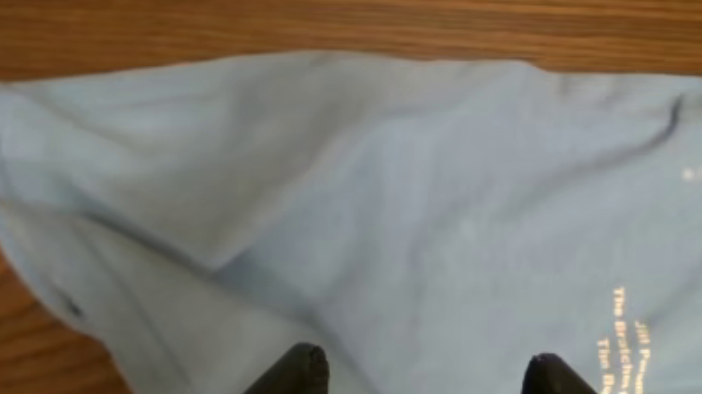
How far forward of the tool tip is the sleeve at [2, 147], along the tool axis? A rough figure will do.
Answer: Roughly 0.12 m.
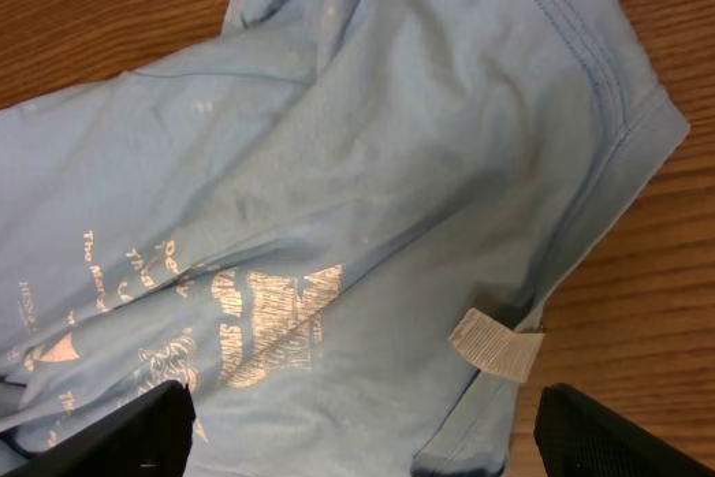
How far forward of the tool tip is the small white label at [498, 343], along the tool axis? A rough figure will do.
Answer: Roughly 0.11 m.
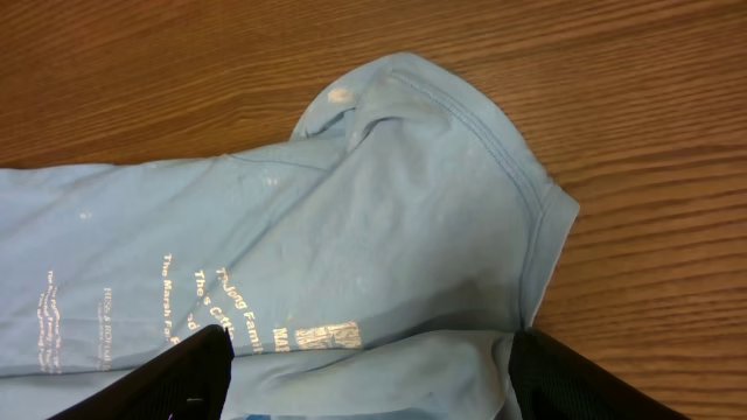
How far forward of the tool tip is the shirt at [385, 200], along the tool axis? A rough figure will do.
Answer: Roughly 0.18 m.
